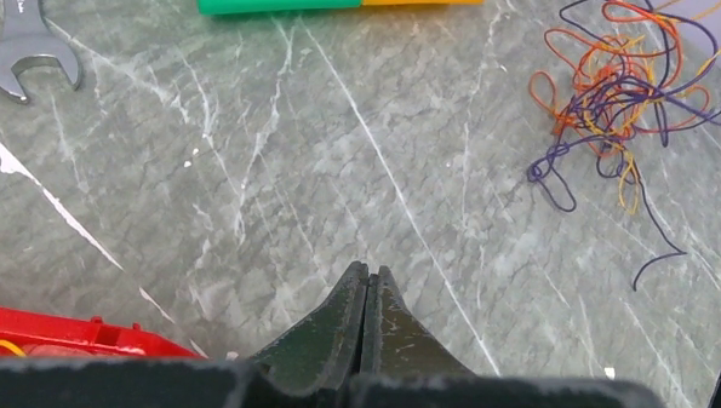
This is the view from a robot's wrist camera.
Operator: closer to camera: pixel 612,151 or pixel 320,172?
Robot: pixel 320,172
Operator: From where the camera sits, does pixel 464,87 lie nearer than pixel 715,29?
Robot: Yes.
Operator: Need to know the nearer one: pixel 347,105 or pixel 451,326.
Robot: Pixel 451,326.
Operator: How much distance separates the camera from pixel 234,40 (centimeters)?
Robot: Looks like 38.4 centimeters.
Operator: Measure the straight-line distance from pixel 464,87 to pixel 320,172. [centimeters]
Robot: About 15.6 centimeters, straight-line.
